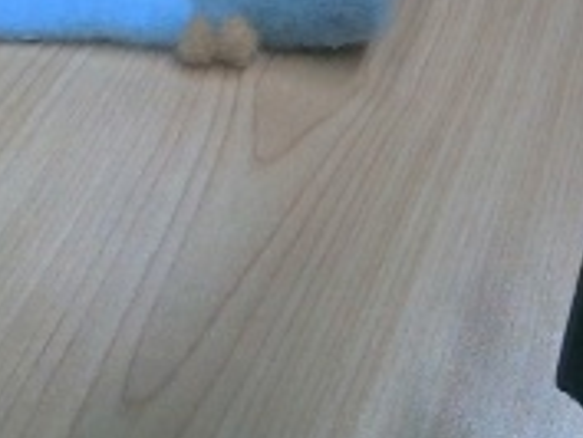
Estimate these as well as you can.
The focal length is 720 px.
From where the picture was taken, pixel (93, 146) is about one hundred fifty-three millimetres away.
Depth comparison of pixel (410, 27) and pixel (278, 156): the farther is pixel (410, 27).
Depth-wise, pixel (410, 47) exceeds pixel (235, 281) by forty millimetres.
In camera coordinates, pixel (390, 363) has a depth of one hundred twenty-nine millimetres.
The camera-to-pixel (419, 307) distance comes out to one hundred thirty-six millimetres.
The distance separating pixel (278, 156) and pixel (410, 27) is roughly fifty-two millimetres.
